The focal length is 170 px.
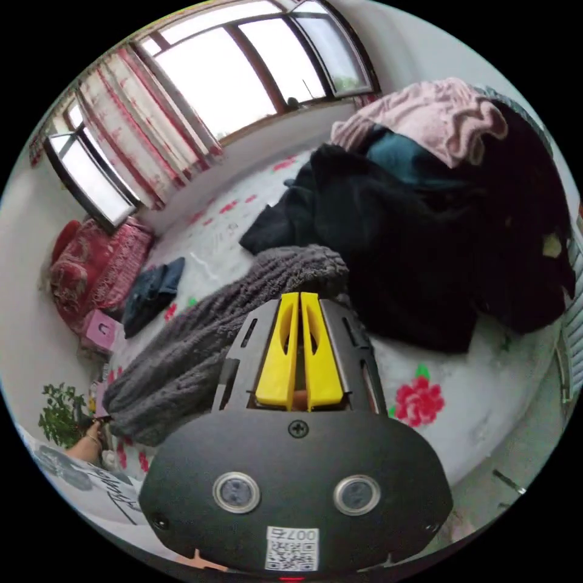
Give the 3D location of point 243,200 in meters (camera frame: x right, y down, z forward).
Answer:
(-0.352, -0.672, 1.037)

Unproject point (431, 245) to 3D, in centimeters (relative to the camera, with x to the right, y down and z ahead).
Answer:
(23.3, -9.0, 22.8)

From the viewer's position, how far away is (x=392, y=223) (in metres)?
0.27

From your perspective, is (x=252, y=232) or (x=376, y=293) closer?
(x=376, y=293)

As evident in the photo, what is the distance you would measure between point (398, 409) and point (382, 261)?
26.8cm

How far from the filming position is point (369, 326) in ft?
1.03

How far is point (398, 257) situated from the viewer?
0.27 meters

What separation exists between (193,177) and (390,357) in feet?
6.80

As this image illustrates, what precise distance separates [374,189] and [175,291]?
33.95 inches

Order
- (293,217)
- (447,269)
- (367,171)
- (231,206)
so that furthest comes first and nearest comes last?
(231,206) → (293,217) → (367,171) → (447,269)

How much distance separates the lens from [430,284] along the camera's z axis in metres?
0.25

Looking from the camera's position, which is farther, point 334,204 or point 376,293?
point 334,204

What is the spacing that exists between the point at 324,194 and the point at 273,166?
49.65 inches

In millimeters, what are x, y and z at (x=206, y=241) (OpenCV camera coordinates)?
(-516, -334, 893)

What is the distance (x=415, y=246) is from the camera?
24.9cm

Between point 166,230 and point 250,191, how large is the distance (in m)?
1.26

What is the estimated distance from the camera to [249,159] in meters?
1.40

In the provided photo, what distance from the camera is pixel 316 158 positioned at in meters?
0.45

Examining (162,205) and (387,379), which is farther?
(162,205)

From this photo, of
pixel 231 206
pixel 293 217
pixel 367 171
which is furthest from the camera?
pixel 231 206

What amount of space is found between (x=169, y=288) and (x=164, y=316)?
135 millimetres

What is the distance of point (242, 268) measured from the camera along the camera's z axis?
599 mm

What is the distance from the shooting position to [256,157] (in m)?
1.41
